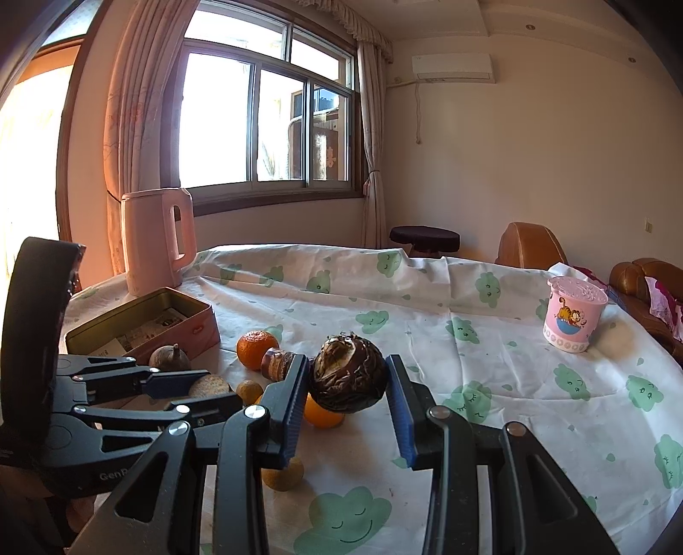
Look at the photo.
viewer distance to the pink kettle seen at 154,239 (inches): 16
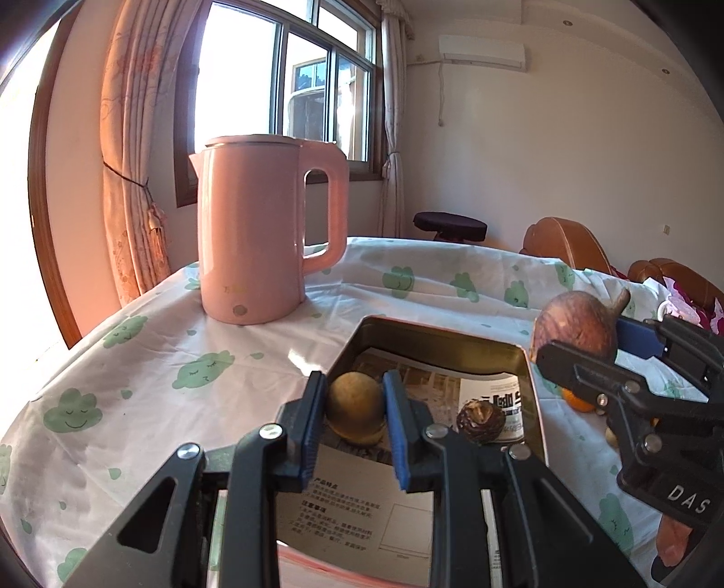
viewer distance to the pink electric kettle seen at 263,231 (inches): 11
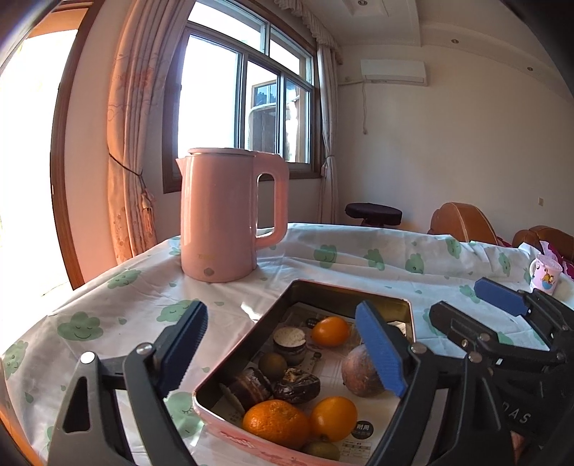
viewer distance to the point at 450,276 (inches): 14
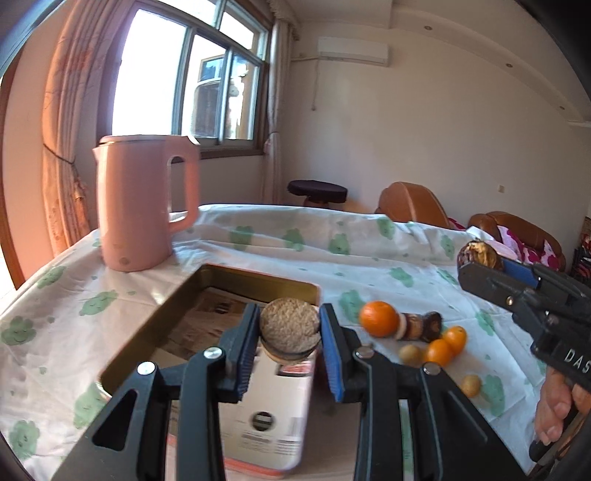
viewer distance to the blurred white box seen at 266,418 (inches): 6
